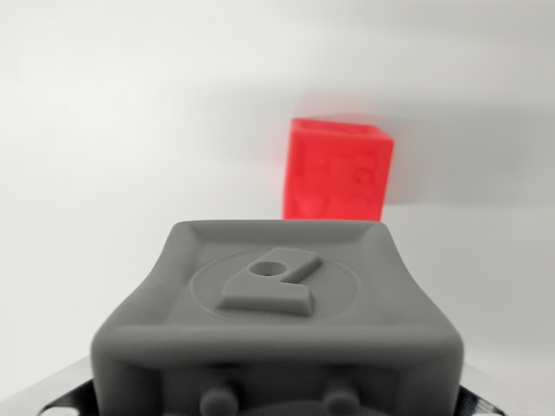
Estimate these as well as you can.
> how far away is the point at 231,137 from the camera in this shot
~279mm
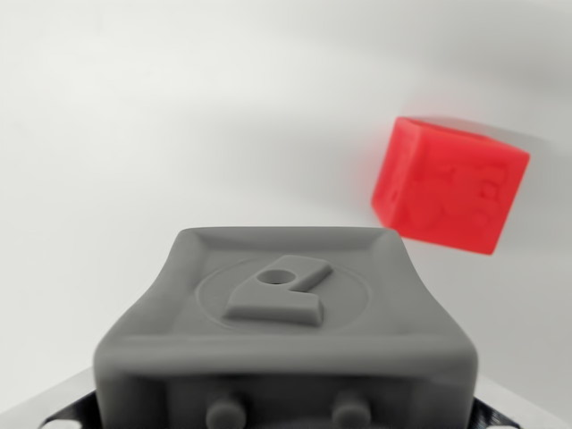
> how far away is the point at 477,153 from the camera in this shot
~212mm
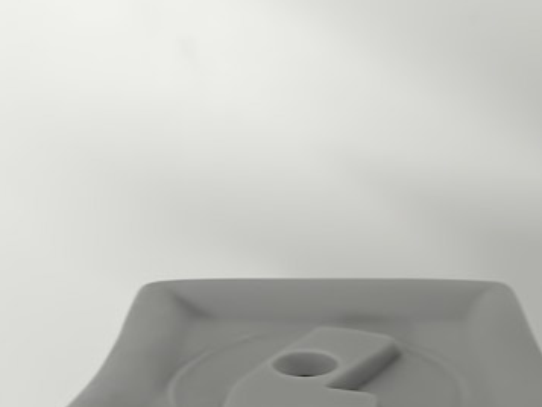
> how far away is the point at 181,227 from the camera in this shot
~242mm
